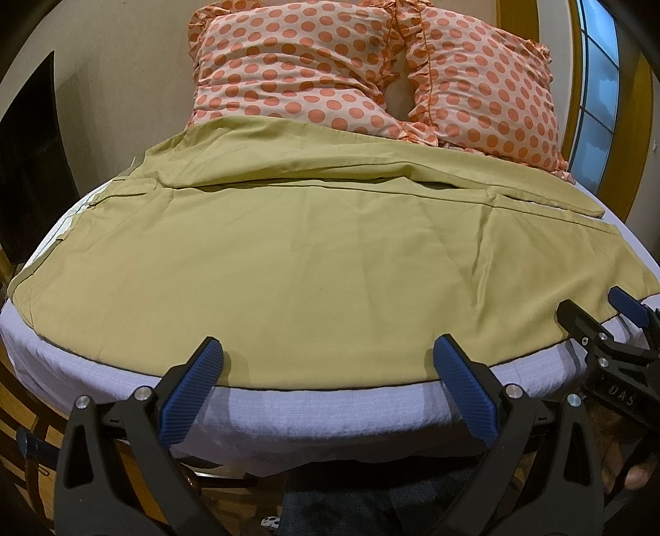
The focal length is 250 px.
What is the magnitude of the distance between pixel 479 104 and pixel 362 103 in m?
0.231

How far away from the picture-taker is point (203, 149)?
0.349 m

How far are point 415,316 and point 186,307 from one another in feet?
0.420

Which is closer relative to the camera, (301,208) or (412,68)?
(301,208)

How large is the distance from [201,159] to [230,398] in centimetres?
29.4

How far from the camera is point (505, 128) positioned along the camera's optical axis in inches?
13.63

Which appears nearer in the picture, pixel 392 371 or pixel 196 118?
pixel 392 371

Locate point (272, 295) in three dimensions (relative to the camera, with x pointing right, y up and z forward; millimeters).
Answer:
(-31, -14, 138)

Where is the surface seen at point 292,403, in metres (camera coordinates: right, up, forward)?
(-0.015, -0.056, 0.095)

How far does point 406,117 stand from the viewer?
53.2 centimetres

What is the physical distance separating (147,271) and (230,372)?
0.111 metres

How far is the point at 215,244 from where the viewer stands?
0.173 metres

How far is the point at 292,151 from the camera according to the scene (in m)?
0.269

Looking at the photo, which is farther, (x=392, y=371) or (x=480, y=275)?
(x=480, y=275)

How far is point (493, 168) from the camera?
0.905 feet

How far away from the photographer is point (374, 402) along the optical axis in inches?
3.75

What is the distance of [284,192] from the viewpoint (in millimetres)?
234

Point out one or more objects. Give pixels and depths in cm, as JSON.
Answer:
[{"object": "bed", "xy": [330, 417], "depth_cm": 9.1}, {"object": "green blanket", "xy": [330, 256], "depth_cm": 16.3}]
